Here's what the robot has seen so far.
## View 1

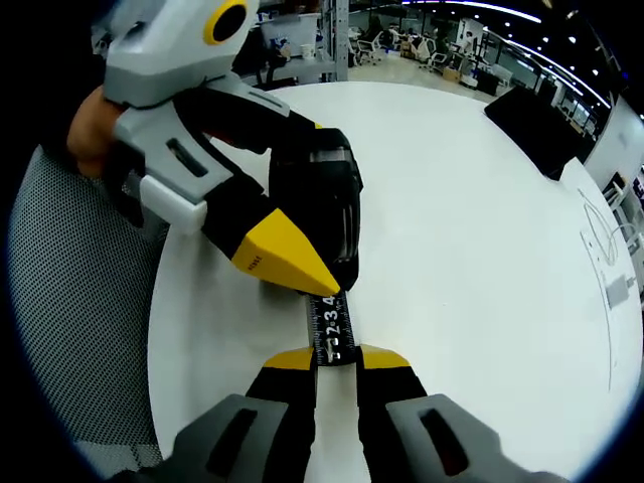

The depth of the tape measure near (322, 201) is 0.091m.
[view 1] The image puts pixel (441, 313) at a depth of 0.131m.
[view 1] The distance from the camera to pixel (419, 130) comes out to 0.249m.
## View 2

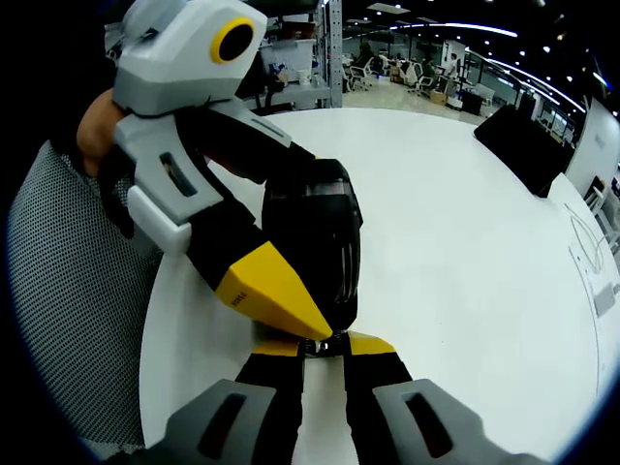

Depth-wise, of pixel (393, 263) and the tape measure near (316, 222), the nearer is the tape measure near (316, 222).
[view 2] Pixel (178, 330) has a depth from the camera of 0.122m.
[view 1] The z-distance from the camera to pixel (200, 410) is 0.098m.
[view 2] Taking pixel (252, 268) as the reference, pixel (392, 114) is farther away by 0.313m.
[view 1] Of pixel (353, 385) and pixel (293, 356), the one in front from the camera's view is pixel (293, 356).
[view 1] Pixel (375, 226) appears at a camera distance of 0.168m.
